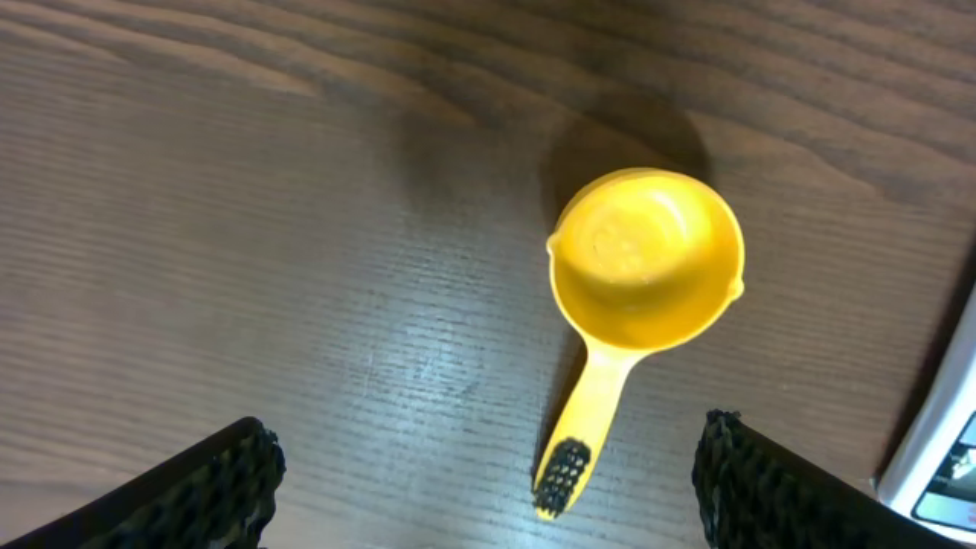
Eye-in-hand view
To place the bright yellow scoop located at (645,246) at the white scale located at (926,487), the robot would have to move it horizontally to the right in the image.
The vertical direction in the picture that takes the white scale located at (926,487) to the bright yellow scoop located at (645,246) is up.
